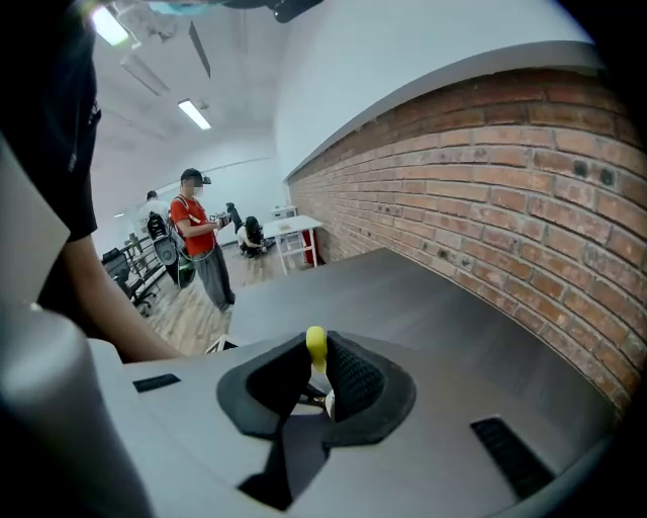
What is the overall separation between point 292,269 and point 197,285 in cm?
180.5

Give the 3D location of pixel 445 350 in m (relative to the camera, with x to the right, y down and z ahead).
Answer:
(0.296, 0.226, 0.276)

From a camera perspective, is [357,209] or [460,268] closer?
[460,268]

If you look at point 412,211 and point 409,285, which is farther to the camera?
point 412,211

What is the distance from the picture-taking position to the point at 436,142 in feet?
1.258

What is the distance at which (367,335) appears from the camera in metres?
0.368

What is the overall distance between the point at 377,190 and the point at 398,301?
60.2 cm

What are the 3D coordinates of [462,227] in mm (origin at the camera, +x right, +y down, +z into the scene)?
(470, -100, 403)

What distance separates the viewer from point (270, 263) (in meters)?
2.659

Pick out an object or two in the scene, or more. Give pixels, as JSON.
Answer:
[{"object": "red shirt", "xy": [198, 249]}]

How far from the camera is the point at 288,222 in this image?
71.21 inches

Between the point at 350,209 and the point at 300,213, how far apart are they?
2.040m

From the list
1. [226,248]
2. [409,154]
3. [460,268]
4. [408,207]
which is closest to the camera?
[460,268]

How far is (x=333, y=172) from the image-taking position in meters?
1.200

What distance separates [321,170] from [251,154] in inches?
114.46

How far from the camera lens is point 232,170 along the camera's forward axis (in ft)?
10.151

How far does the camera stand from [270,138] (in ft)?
10.154

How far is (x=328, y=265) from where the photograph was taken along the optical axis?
72.4 cm
